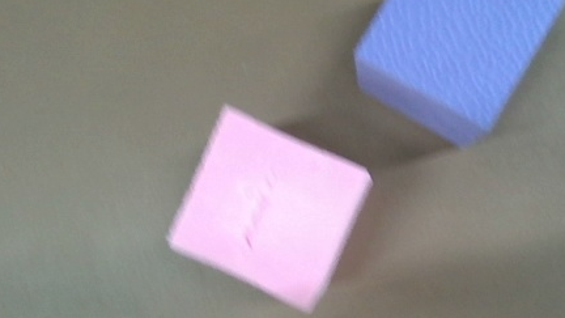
Q: If this image were a map with north pointing up, which of the pink block located at (271, 206) or the light blue block located at (449, 46) would lie further north?
A: The light blue block
Q: If the light blue block located at (449, 46) is tapped gently on its left side as the camera sees it, so it shifts a bit, are the pink block located at (271, 206) and the light blue block located at (449, 46) closer together or further apart afterwards?
A: Further apart
Q: If the pink block located at (271, 206) rolls and bumps the light blue block located at (449, 46), does the light blue block located at (449, 46) get pushed right or left as the camera sees it?
A: Right
